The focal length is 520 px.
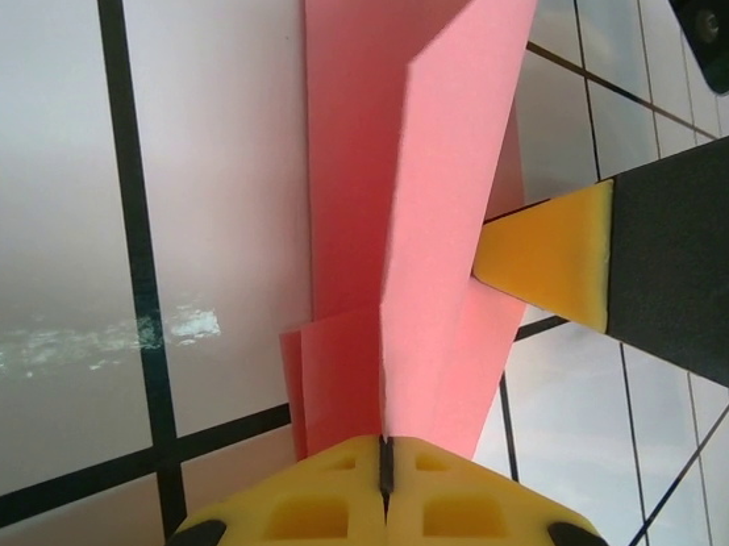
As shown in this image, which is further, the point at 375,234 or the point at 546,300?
the point at 546,300

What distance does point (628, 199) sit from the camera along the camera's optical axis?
11.5cm

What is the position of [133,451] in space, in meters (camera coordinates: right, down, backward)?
(-0.035, 0.027, -0.079)

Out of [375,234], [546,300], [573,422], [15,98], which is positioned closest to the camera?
[15,98]

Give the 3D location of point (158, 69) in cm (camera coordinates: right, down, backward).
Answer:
(-3.4, -3.4, -8.8)

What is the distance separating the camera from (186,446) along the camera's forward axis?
0.084 meters

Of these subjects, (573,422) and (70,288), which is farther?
(573,422)

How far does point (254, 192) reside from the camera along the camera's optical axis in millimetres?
99

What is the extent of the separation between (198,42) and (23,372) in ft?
0.201

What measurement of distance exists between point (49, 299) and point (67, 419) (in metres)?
0.017

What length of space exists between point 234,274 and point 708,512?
333 mm

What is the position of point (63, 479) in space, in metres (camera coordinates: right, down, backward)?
(-0.041, 0.028, -0.072)

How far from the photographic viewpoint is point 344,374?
0.096 metres

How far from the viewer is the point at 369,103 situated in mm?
96

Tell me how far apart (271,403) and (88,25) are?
0.069 m

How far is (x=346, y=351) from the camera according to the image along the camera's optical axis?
9.6cm

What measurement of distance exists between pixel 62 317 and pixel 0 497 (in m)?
0.024

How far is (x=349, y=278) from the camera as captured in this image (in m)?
0.098

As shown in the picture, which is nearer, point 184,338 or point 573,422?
point 184,338

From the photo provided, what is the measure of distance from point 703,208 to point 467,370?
0.220 feet

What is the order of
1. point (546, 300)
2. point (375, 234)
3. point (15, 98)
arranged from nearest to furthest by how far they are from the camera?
point (15, 98) → point (375, 234) → point (546, 300)

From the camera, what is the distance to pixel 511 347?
15.8cm

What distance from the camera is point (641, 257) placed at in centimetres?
11.4
